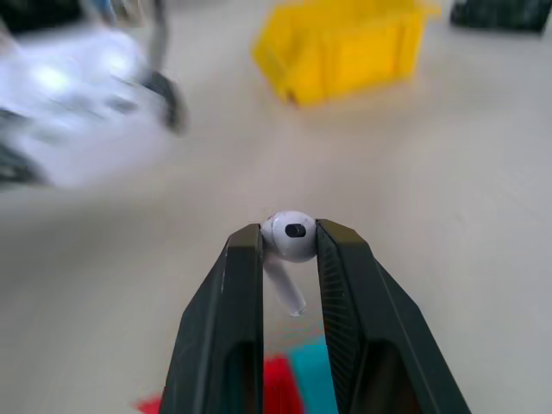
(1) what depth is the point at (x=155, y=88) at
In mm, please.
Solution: 141 millimeters
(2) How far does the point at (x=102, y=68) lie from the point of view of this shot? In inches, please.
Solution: 5.1 inches
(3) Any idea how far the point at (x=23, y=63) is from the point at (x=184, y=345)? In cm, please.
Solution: 12.5 centimeters
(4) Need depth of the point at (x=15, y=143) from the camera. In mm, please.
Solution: 128 millimeters
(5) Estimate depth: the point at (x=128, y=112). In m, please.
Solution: 0.131 meters
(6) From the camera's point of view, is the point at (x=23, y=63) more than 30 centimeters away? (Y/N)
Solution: N
